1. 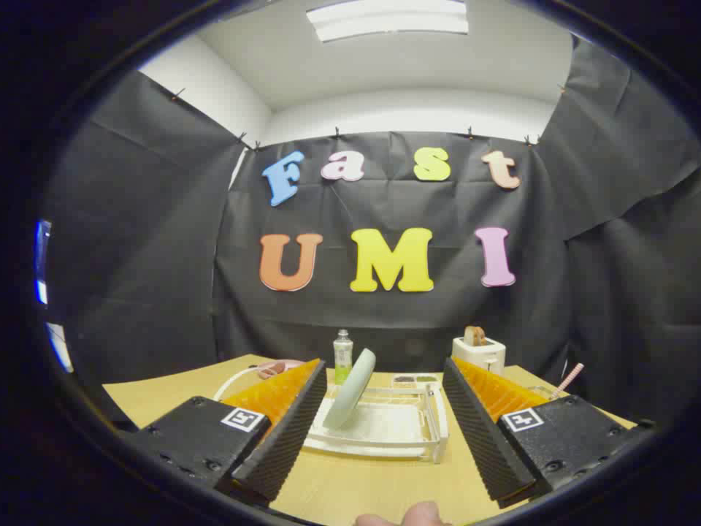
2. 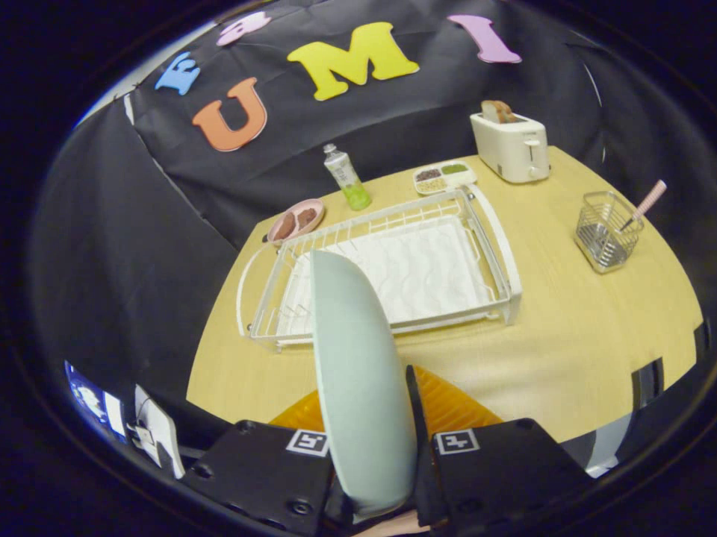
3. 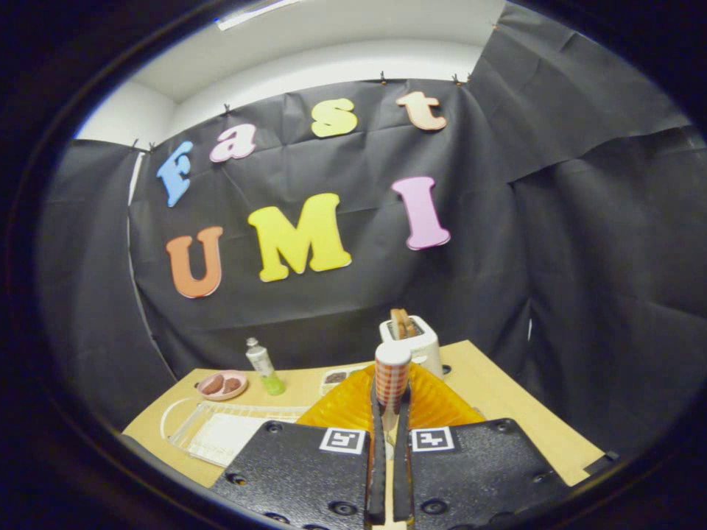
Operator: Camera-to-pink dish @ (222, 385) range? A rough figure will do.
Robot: The pink dish @ (222, 385) sits about 61cm away.
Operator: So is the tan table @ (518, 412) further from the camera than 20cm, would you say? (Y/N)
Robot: Y
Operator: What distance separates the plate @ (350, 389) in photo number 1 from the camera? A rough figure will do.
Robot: Approximately 32cm.
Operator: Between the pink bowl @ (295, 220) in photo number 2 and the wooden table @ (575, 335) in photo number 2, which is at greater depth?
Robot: The pink bowl is more distant.
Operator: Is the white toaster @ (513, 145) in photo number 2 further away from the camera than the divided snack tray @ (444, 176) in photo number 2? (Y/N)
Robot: N
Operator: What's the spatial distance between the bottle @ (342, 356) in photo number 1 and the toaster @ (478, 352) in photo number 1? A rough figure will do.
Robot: Close to 40cm.
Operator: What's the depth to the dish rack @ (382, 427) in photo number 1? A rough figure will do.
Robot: I'd estimate 36cm.
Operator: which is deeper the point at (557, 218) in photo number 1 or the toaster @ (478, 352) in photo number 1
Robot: The point at (557, 218) in photo number 1, by depth.
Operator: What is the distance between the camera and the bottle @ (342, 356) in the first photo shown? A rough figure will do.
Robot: It's roughly 66cm from the lens.
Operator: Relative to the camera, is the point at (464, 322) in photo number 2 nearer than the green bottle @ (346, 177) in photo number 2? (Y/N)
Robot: Y
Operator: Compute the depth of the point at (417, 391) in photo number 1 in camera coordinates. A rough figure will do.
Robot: Depth: 47cm.
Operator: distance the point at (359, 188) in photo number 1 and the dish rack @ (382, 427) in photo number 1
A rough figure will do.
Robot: Estimated: 104cm.
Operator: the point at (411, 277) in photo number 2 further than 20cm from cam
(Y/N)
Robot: Y
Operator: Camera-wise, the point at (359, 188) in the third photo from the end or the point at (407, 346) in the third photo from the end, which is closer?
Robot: It's the point at (407, 346) in the third photo from the end.
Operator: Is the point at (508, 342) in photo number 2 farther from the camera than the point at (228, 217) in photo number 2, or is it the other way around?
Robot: The point at (228, 217) in photo number 2, it's more distant.
